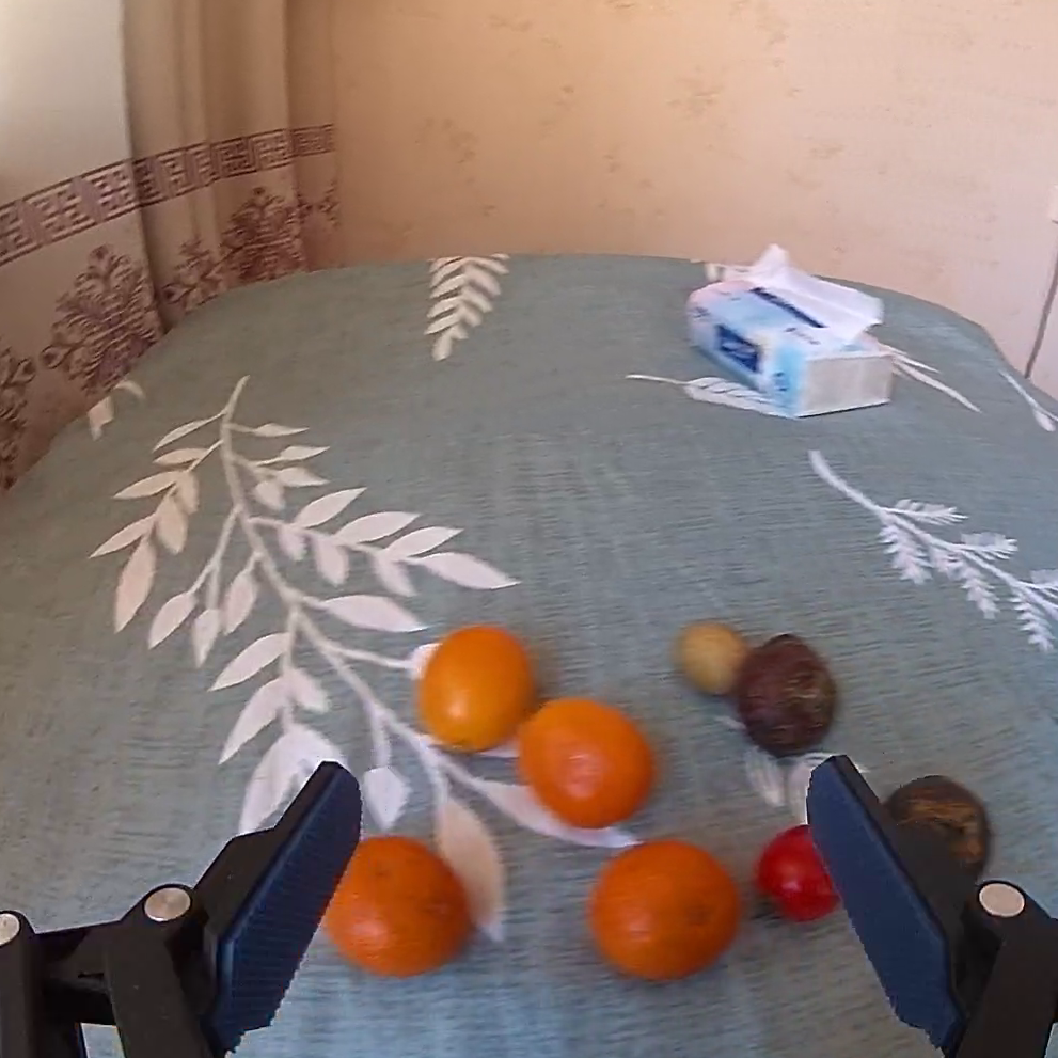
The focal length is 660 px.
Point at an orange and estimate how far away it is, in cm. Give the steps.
Location: (586, 758)
Edges: (537, 708), (633, 812)
Span in pixels = sqrt((633 - 537)^2 + (812 - 708)^2) = 142 px
Actual span: about 4.2 cm
Distance = focal length * actual span / span in pixels = 660 * 4.2 / 142 = 19.5 cm
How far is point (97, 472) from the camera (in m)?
0.30
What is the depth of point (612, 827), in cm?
19.4
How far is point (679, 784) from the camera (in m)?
0.21
